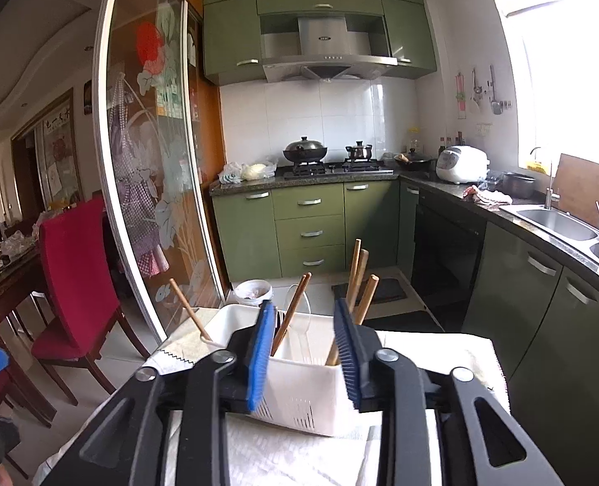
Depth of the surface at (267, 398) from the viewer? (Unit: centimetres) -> 23.0
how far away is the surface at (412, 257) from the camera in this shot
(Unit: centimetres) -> 157.3
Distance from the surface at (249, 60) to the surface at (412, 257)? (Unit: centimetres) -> 173.7
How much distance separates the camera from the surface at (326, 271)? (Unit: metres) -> 1.869
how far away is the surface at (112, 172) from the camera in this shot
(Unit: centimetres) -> 62.4
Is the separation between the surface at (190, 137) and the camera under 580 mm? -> No.
